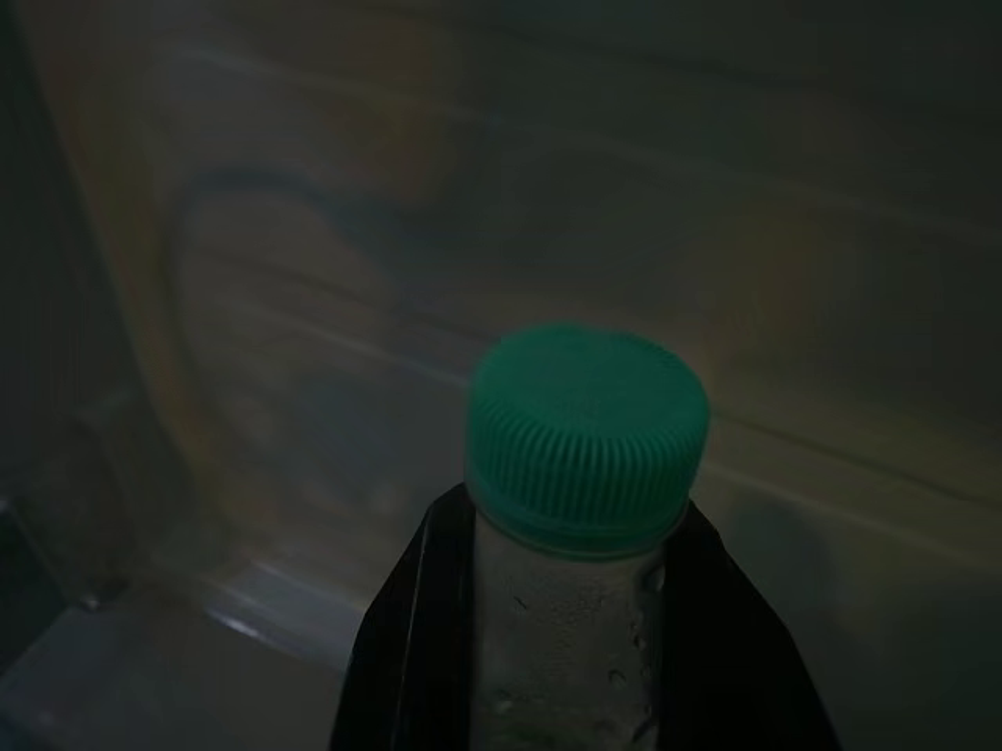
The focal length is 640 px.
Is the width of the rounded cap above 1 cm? yes
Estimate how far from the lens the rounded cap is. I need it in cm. 7.0 cm
